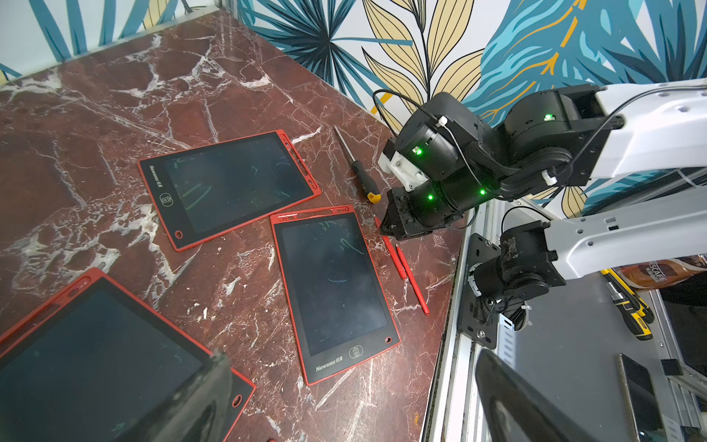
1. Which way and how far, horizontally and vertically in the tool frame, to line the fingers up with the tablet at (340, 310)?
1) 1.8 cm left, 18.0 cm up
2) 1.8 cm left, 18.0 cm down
2
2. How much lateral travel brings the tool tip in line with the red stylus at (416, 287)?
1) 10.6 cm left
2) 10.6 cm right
2
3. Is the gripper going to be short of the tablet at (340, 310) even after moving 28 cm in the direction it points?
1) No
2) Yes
1
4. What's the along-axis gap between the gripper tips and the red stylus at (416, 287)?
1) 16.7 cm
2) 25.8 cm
2
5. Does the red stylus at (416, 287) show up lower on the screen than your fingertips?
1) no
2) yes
1
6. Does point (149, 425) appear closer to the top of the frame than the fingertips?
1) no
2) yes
1
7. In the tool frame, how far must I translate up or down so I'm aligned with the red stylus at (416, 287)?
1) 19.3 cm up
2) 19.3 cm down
2
